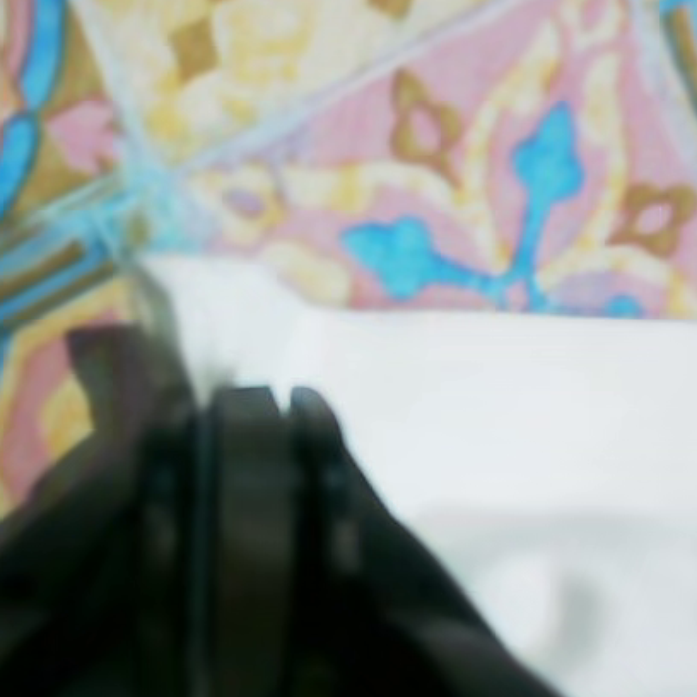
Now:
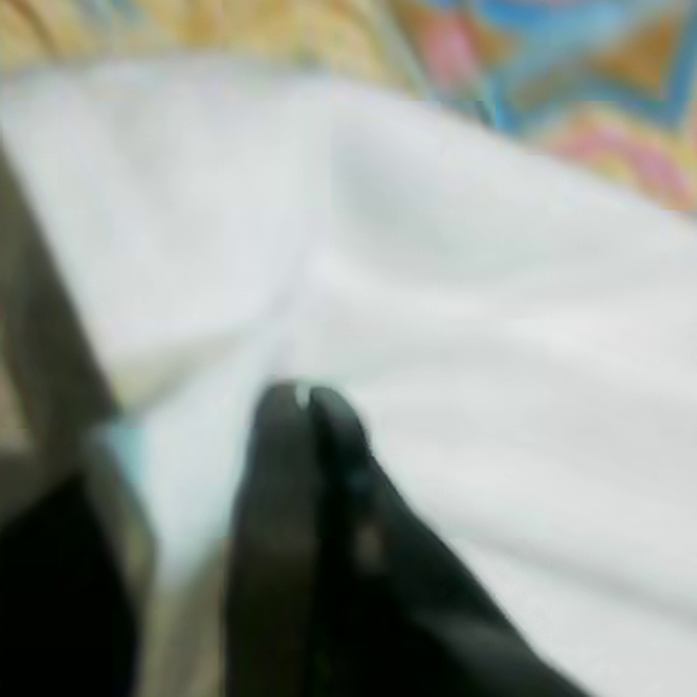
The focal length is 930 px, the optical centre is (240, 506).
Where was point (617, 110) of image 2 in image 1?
out of view
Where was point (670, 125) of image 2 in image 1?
out of view
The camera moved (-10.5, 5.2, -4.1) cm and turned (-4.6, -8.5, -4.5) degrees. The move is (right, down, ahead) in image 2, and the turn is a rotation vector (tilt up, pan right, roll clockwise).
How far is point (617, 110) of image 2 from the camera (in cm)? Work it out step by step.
Match in image 1: out of view, so can't triangulate
Depth ≈ 17.9 cm
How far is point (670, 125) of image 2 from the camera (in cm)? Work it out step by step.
Match in image 1: out of view, so can't triangulate
Depth ≈ 17.9 cm
